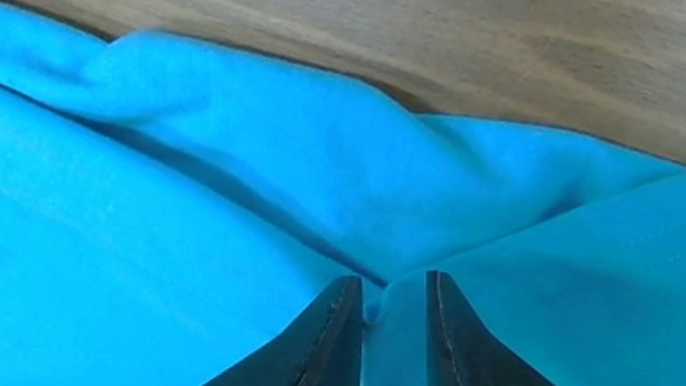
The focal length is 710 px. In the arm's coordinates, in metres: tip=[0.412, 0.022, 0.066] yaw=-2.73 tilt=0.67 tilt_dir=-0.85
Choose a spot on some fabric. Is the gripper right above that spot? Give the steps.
Fabric: pixel (86, 219)
Where the gripper would land: (424, 247)
Gap right in the image ≈ -0.093 m
Gap up in the image ≈ 0.004 m
Image right, in the arm's axes = (cos(yaw), sin(yaw)) = (cos(-2.73), sin(-2.73)) = (-0.916, -0.400)
Image up, in the arm's axes = (-sin(yaw), cos(yaw)) = (0.400, -0.916)
Move = gap right × image right + gap up × image up = -0.093 × (-0.916, -0.400) + 0.004 × (0.400, -0.916) = (0.087, 0.034) m
Target = tip + move = (0.412, 0.022) + (0.087, 0.034) = (0.499, 0.056) m
Length of the move = √(0.087² + 0.034²) = 0.093 m
Lined up (within 0.02 m)? 0.093 ≥ 0.02, so no
